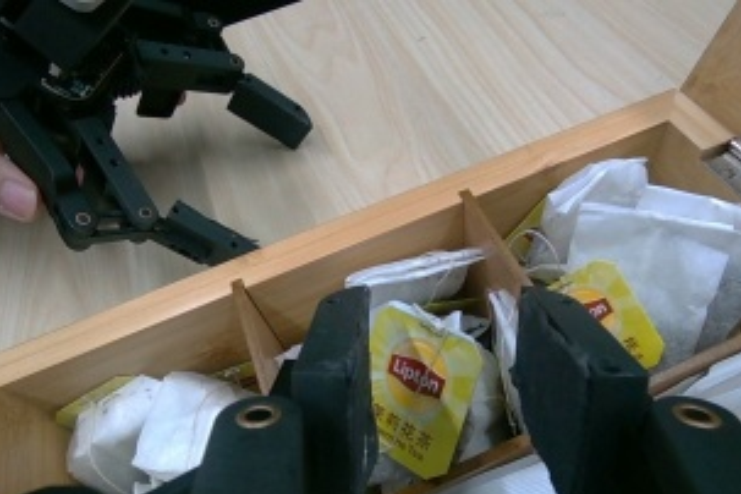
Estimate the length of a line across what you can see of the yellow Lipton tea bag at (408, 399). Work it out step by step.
True size ≈ 3.2 cm
Edge pixels: (390, 456), (435, 319)
Size in pixels = √((435 − 390)² + (456 − 319)²) = 144 px
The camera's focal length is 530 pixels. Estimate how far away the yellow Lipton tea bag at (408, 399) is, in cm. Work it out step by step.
Depth = focal length × true size / size in pixels = 530 × 3.2 / 144 = 11.8 cm
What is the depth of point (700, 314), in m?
0.14
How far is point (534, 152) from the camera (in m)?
0.16
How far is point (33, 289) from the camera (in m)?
0.26
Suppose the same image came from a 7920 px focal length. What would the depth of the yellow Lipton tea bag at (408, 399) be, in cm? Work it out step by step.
Depth = focal length × true size / size in pixels = 7920 × 3.2 / 144 = 176.0 cm
